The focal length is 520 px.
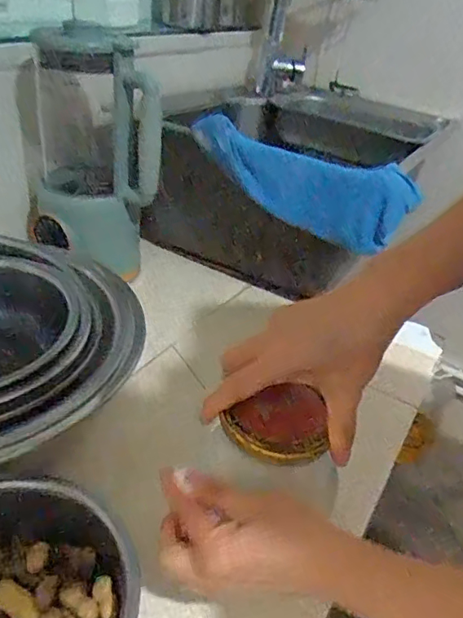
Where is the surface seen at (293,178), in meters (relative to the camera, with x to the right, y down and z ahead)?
(0.089, -0.185, 0.737)

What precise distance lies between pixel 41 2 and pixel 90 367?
67.8 centimetres

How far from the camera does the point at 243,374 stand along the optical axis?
1.177 feet

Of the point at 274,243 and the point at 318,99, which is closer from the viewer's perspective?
the point at 274,243

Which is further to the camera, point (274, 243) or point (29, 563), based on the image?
point (274, 243)

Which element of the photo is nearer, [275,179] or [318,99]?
[275,179]

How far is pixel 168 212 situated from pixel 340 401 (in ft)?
1.545

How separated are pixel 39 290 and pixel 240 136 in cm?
33.6

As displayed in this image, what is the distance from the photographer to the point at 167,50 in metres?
0.893

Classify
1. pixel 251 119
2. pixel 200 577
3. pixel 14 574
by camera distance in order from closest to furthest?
pixel 200 577
pixel 14 574
pixel 251 119

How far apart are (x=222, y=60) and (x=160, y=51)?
0.205m

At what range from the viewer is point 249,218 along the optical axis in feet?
2.485

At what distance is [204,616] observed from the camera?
388 millimetres

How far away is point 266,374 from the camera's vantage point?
0.356m

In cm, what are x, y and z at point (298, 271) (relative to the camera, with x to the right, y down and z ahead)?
(10.2, -5.8, 78.9)

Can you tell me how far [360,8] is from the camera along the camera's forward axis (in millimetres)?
1089

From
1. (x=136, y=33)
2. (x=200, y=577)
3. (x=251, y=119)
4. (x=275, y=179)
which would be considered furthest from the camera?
(x=251, y=119)

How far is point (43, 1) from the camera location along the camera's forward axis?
820 millimetres

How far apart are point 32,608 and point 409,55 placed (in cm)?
127.5

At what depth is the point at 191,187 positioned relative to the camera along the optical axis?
2.375 ft

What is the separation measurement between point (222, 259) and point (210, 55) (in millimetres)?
465

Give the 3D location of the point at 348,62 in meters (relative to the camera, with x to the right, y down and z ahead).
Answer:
(0.260, -0.549, 1.151)

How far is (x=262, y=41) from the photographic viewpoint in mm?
1100
